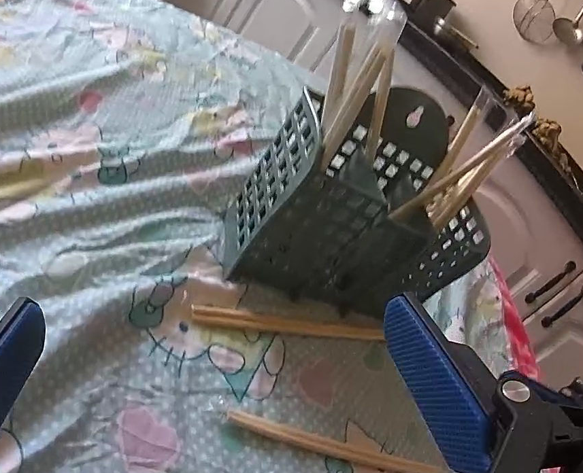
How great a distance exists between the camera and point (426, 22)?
1172mm

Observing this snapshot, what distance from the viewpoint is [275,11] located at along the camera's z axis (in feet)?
3.527

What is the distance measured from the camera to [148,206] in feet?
0.919

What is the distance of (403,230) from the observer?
0.277 metres

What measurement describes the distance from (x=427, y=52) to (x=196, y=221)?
28.80 inches

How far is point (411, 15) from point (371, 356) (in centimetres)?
121.5

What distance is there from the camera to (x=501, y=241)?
30.90 inches

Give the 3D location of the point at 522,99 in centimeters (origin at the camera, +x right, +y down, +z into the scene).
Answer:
(67.6, -35.7, 102.2)

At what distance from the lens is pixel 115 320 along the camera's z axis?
21.1cm

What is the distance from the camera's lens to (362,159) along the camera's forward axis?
0.970ft

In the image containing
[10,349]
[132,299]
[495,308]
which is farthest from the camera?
[495,308]

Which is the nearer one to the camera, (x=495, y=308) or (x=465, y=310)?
(x=465, y=310)

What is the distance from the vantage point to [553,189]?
0.686 metres

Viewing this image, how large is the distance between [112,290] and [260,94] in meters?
0.360

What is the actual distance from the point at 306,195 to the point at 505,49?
1.300m

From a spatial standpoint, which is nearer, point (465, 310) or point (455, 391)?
point (455, 391)

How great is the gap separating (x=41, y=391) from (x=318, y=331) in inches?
7.59

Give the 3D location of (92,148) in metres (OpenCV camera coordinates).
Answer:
(-0.145, -0.064, 0.278)

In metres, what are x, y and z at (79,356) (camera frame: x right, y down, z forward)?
(-0.103, 0.063, 0.186)

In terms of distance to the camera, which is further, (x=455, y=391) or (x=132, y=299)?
(x=132, y=299)

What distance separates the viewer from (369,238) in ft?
0.909

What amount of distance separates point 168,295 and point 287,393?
9.8 cm

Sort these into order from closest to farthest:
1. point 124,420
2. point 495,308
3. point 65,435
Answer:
point 65,435
point 124,420
point 495,308
